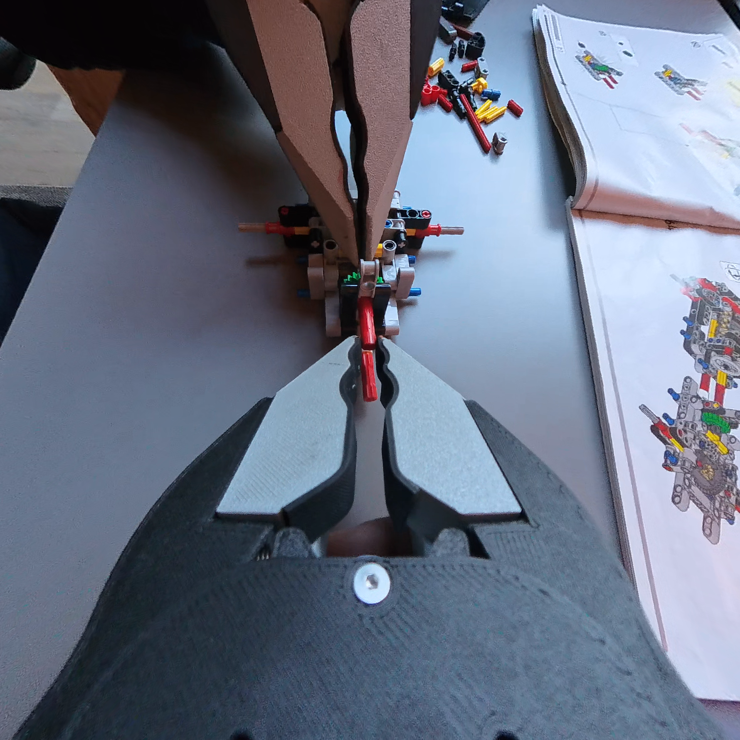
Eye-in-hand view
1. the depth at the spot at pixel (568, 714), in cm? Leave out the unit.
3.8
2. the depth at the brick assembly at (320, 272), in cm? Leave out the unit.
16.1
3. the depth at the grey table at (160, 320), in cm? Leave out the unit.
17.4
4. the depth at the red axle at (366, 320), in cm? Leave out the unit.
14.9
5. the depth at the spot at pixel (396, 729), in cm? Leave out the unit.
3.7
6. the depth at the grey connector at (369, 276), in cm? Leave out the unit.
14.1
